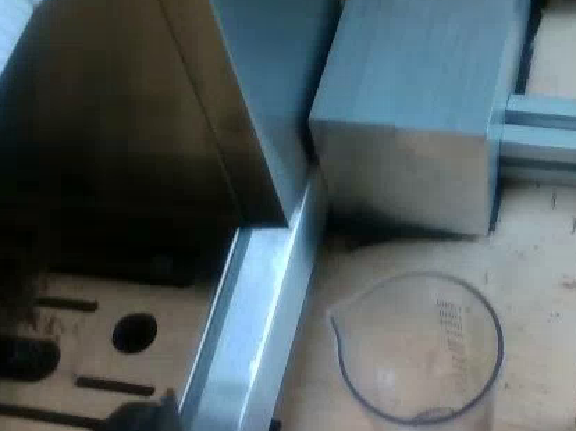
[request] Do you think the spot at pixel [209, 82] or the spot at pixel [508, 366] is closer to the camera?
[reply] the spot at pixel [209, 82]
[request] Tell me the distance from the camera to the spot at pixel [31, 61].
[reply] 32.4 centimeters
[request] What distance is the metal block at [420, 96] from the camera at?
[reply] 35.9 centimeters
